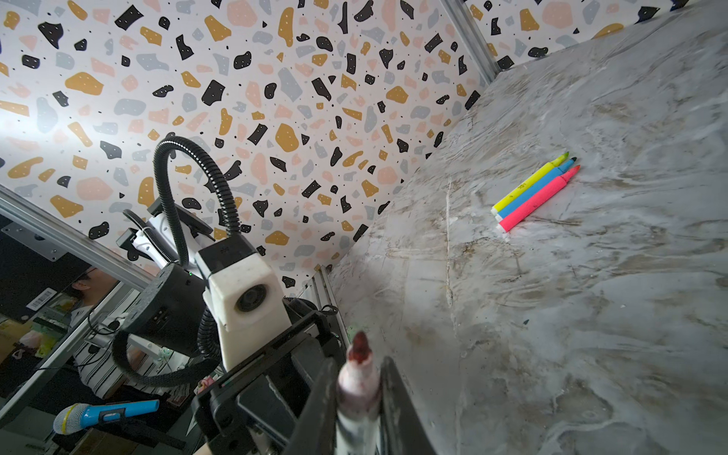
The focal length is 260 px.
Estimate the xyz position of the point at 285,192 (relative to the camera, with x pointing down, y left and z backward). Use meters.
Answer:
(-0.081, 0.197, -0.691)

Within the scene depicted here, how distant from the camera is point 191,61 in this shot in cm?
57.8

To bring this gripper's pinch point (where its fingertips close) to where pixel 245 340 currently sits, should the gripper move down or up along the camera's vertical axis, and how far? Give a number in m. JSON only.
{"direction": "down", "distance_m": 0.024}

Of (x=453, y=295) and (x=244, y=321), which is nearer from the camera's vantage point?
(x=244, y=321)

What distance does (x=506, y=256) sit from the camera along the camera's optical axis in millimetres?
338

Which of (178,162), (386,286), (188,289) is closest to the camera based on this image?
(188,289)

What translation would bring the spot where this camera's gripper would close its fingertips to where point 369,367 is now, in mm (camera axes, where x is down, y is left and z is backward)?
(-12, -4, 22)

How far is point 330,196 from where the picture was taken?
0.724 meters

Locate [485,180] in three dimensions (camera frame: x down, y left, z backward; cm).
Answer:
(-7.5, -23.1, -46.3)

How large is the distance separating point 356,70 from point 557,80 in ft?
1.452

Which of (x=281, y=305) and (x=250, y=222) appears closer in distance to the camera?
(x=281, y=305)

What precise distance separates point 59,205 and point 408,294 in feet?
2.535

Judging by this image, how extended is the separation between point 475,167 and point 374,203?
315mm

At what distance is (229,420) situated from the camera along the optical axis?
0.158 metres

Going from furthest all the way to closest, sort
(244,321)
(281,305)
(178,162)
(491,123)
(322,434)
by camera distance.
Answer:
1. (178,162)
2. (491,123)
3. (281,305)
4. (244,321)
5. (322,434)

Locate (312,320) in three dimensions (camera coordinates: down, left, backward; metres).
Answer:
(0.075, 0.038, -0.214)

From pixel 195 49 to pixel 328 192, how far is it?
1.402 ft

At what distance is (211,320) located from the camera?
7.38 inches

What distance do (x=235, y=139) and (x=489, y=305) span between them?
63.6cm

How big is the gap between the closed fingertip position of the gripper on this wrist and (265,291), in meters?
0.080

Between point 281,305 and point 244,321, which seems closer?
point 244,321

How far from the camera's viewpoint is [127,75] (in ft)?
1.813

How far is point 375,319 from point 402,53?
25.17 inches

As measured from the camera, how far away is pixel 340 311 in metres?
0.543

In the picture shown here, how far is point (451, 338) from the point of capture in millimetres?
321

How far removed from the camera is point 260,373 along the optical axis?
166 millimetres

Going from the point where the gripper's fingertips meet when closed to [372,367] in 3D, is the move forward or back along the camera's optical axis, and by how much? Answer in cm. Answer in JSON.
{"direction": "back", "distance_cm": 2.1}
